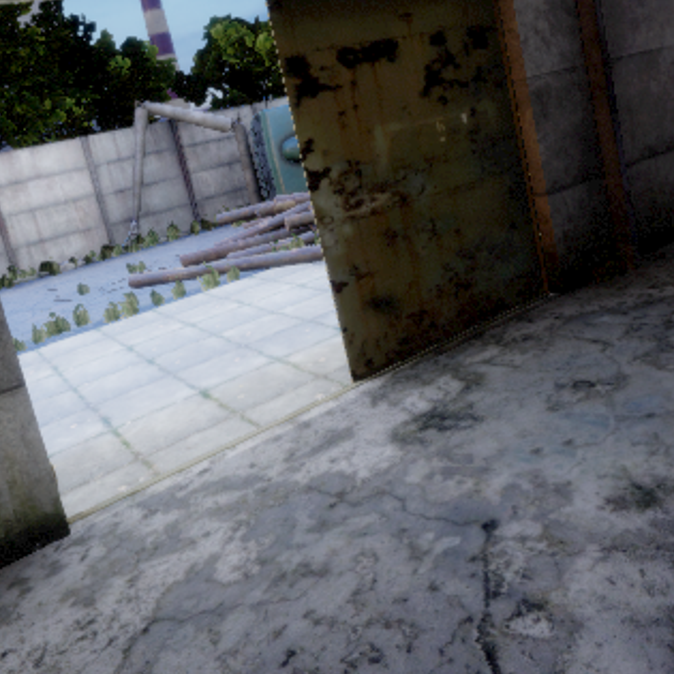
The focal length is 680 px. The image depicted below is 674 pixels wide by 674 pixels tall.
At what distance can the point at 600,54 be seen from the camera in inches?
293

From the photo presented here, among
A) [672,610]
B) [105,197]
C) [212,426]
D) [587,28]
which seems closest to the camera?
[672,610]

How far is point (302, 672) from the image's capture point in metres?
3.63

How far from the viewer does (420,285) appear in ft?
23.2

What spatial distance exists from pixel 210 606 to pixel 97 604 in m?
0.79

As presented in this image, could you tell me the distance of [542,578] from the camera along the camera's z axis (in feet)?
12.6

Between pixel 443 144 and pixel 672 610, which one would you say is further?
pixel 443 144

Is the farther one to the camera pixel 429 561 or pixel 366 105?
pixel 366 105

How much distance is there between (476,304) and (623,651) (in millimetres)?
4570

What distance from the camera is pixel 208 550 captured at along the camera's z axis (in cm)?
477

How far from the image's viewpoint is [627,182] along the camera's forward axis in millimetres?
7922

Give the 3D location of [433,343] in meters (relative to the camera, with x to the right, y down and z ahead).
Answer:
(1.01, 0.01, 7.27)

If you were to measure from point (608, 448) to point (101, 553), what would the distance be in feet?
11.6

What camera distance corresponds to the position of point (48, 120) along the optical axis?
22.4 metres

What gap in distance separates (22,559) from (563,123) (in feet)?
22.0

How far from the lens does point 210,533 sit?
4956 mm

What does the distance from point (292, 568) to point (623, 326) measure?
4091 millimetres

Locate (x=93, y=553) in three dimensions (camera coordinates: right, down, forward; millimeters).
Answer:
(-1684, 1434, 5068)

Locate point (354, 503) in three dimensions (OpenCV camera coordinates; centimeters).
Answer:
(12, 107, 489)

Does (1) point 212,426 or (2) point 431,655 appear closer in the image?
(2) point 431,655

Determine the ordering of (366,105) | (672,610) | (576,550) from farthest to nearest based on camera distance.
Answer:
(366,105)
(576,550)
(672,610)

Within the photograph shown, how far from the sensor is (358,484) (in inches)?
201

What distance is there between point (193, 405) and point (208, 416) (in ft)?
1.46
